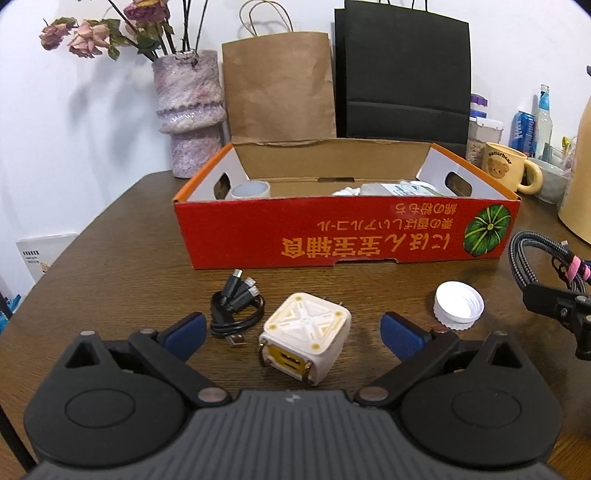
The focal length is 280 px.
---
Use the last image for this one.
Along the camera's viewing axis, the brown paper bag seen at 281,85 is 44.6 centimetres out.
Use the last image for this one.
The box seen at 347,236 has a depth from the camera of 22.8 centimetres.
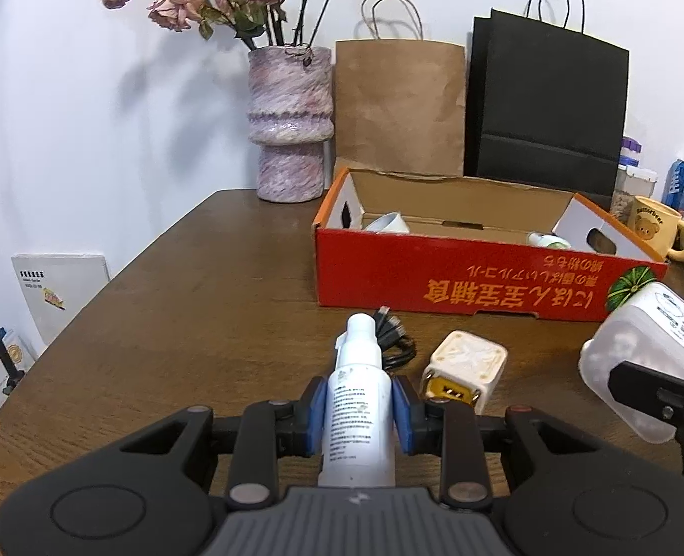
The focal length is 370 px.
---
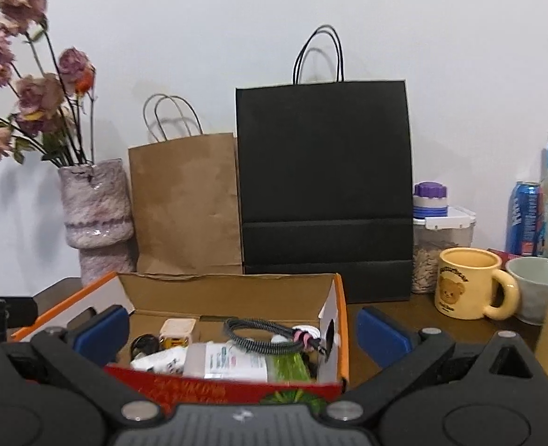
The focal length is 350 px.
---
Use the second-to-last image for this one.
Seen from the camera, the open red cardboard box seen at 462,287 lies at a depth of 28.7 centimetres.
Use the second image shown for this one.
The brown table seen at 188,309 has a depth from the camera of 30.7 centimetres.
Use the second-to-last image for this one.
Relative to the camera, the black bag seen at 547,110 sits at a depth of 46.0 centimetres.
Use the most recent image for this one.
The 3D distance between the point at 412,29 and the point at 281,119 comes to 32.4 centimetres.
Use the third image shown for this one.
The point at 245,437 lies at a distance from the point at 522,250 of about 68.4 centimetres.
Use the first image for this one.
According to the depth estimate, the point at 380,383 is 6.4 centimetres from the camera.
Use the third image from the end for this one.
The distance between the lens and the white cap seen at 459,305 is 17.9 centimetres.
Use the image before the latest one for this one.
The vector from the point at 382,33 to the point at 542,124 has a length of 30.2 centimetres.
